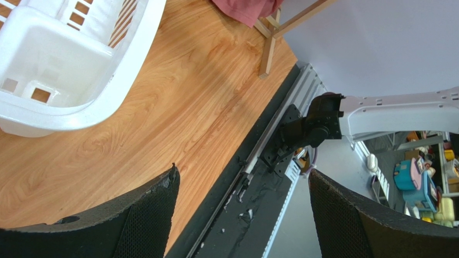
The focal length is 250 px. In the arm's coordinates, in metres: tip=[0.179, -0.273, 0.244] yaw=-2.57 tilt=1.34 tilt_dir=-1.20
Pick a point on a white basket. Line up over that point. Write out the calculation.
White basket: pixel (71, 43)
Where the gripper would land: (121, 209)
Error right in the image ≈ -0.100 m
Error up in the image ≈ 0.131 m
Image right, in the arm's axes = (cos(yaw), sin(yaw)) = (cos(-2.57), sin(-2.57)) = (-0.841, -0.541)
Image up, in the arm's axes = (-sin(yaw), cos(yaw)) = (0.541, -0.841)
Move = error right · image right + error up · image up = -0.100 · (-0.841, -0.541) + 0.131 · (0.541, -0.841) = (0.155, -0.056) m
Target = tip + move = (0.179, -0.273) + (0.155, -0.056) = (0.334, -0.329) m
Distance to move = √(0.155² + (-0.056)²) = 0.165 m
Lined up already (within 0.02 m)? 0.165 ≥ 0.02, so no
